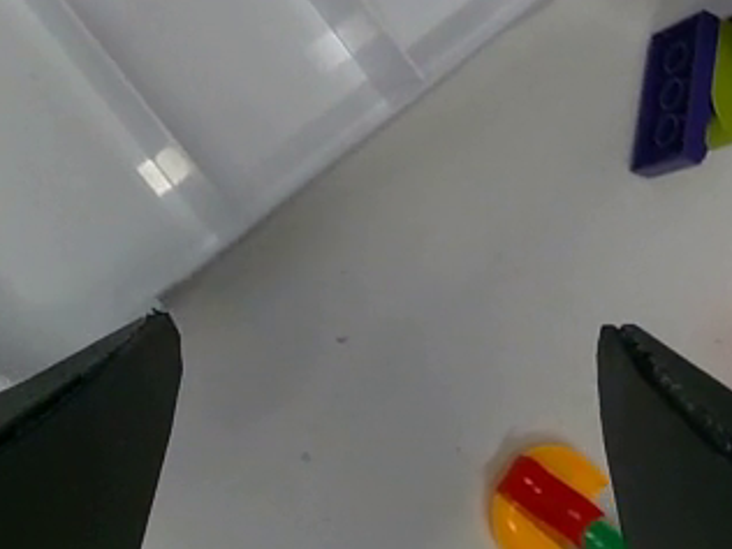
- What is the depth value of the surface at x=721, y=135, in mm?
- The depth is 351 millimetres.
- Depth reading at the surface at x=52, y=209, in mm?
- 287 millimetres or so.
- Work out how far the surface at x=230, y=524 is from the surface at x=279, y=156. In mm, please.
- My estimate is 124 millimetres.
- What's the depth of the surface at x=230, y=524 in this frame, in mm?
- Maybe 302 millimetres.
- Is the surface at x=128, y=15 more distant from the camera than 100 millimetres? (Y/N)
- Y.
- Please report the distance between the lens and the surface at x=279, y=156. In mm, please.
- Its depth is about 314 millimetres.
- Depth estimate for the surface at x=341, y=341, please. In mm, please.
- Looks like 321 millimetres.
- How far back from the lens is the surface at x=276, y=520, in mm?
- Its depth is about 308 millimetres.
